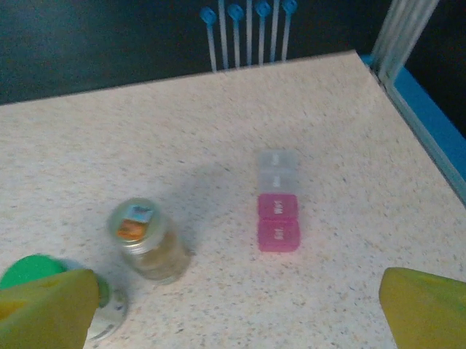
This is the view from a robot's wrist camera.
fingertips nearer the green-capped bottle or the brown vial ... the brown vial
